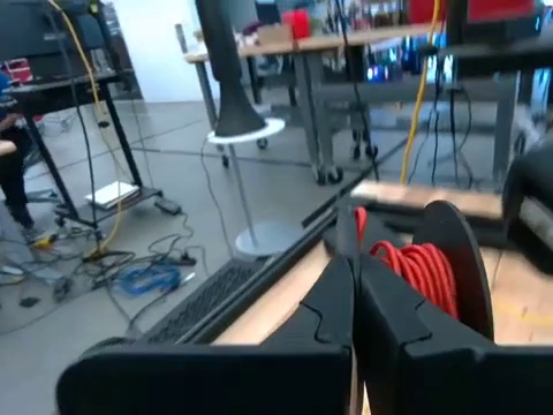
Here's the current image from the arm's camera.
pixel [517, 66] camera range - 707 millimeters.
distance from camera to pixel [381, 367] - 68 millimeters.
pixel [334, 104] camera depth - 2637 millimeters.
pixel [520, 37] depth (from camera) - 700 millimeters.
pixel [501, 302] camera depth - 413 millimeters.
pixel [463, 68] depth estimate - 766 millimeters.
